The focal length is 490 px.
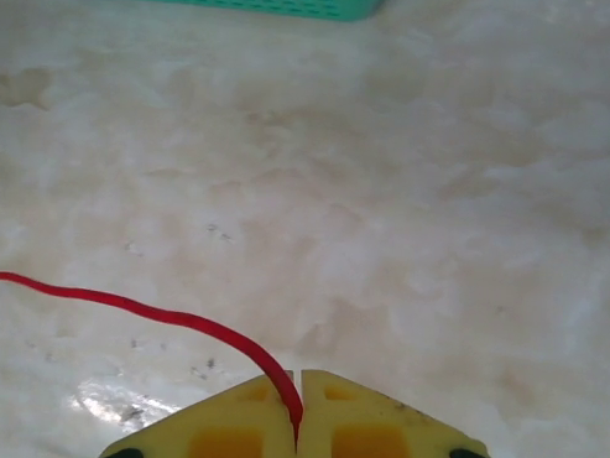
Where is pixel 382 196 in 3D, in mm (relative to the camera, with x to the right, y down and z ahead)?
(41, -17, 257)

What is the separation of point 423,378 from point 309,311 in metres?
0.07

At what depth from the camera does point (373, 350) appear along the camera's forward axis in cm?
25.3

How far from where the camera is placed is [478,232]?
0.25 m

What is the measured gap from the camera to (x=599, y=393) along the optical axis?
23.4 centimetres

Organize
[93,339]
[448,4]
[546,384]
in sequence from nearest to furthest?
[546,384]
[448,4]
[93,339]

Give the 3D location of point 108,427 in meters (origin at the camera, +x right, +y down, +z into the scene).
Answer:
(-0.110, 0.111, 0.273)

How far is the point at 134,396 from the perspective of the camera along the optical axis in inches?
10.70

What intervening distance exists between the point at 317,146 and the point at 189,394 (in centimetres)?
15.2

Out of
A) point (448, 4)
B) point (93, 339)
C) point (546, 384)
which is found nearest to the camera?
point (546, 384)

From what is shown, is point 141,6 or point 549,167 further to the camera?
point 141,6

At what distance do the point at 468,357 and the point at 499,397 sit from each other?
24 mm

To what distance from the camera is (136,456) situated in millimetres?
63

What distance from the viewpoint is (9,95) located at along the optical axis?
300mm

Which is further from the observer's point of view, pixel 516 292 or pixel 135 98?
pixel 135 98

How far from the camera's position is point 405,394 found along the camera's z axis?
0.816 feet

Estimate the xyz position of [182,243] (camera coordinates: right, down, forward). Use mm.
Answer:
(-69, 8, 274)

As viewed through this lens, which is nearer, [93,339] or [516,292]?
[516,292]

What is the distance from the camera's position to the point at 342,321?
0.840ft

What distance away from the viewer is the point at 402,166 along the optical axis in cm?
25.7

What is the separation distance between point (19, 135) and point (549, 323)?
321mm

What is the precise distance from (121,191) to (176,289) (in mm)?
67

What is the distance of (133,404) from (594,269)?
0.25 metres
